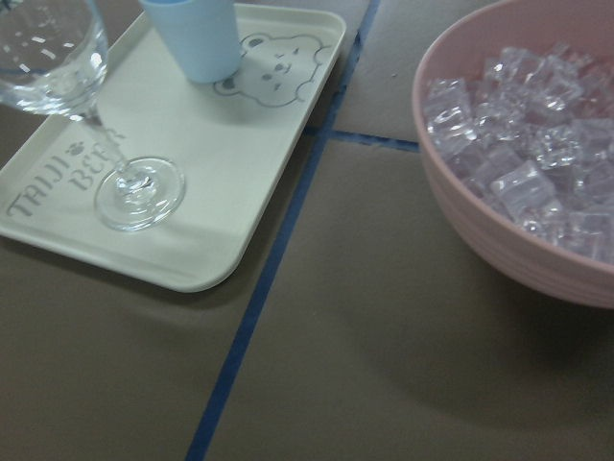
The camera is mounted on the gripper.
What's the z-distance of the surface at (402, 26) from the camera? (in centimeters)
42.5 cm

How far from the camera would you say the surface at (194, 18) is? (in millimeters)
354 mm

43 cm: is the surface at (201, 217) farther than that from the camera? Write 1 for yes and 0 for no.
0

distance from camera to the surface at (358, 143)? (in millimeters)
349 mm

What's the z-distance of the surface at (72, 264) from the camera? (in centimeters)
31.5 cm

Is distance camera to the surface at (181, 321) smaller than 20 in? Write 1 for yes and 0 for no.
1

